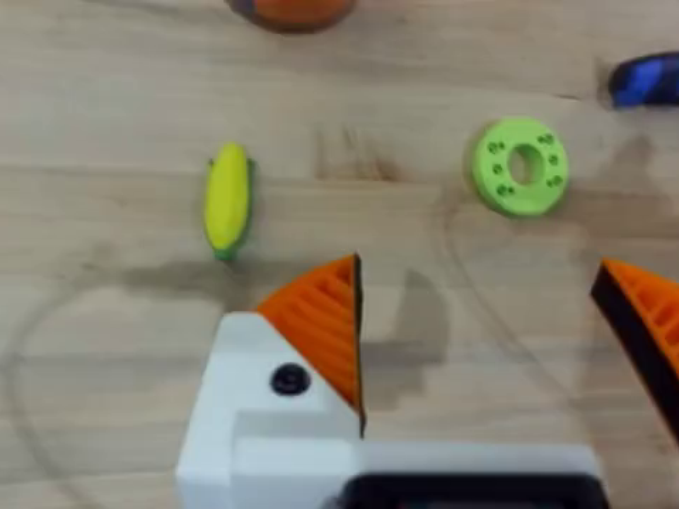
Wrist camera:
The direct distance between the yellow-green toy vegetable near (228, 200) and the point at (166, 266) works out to 7 cm.
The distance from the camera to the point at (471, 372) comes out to 45 cm.
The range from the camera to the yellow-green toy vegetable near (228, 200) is 39 cm.
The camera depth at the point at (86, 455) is 39 cm.
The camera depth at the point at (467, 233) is 46 cm.
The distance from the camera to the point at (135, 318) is 40 cm.
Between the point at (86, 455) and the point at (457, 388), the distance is 30 cm.
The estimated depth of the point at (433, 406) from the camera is 44 cm.
